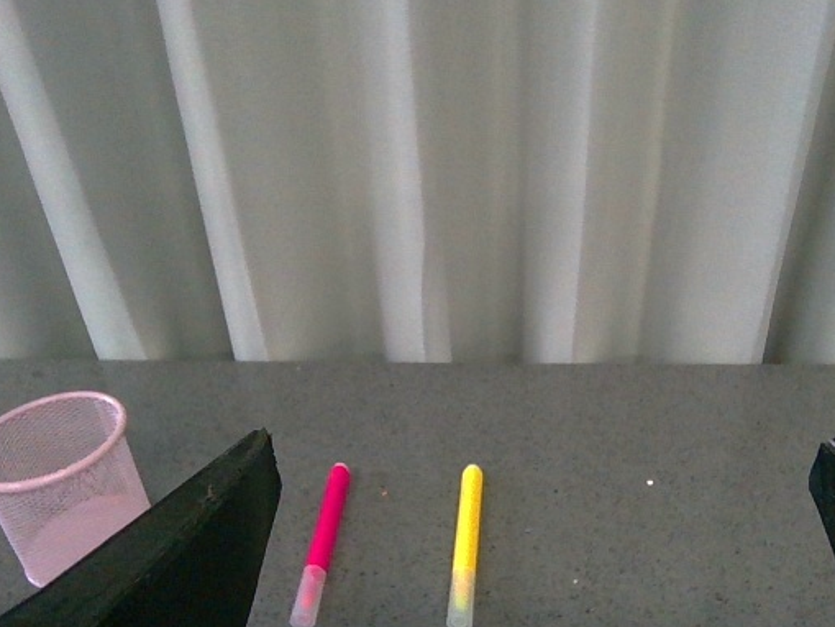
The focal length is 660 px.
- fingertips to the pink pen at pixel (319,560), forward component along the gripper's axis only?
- 21.1 centimeters
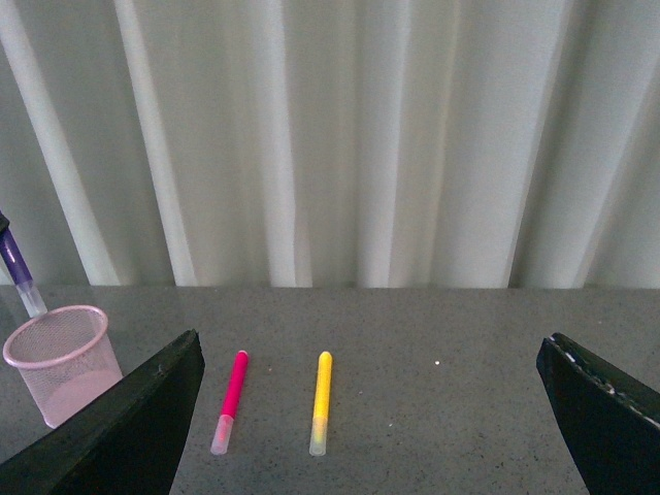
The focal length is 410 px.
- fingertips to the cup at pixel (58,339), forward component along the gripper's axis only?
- 24.9 centimeters
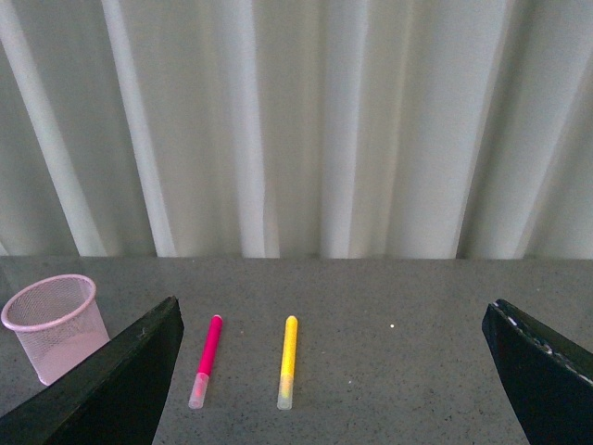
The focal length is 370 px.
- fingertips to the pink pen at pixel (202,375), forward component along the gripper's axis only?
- 20.3 centimeters
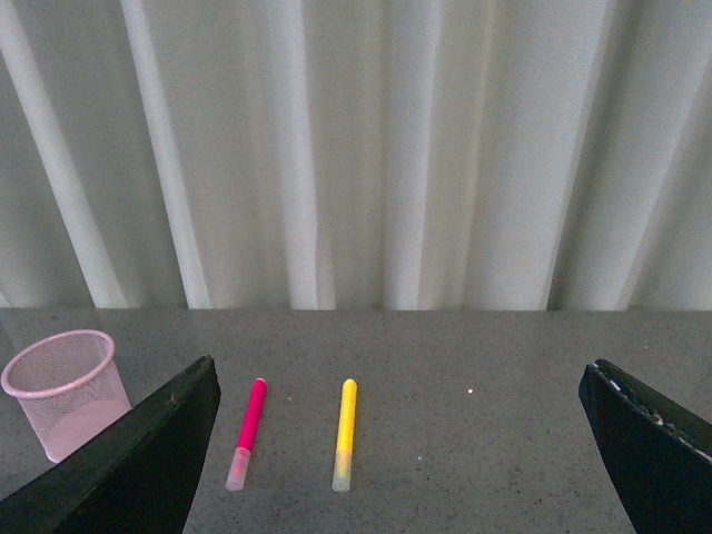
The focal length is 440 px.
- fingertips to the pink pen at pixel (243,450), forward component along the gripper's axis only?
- 20.4 centimeters
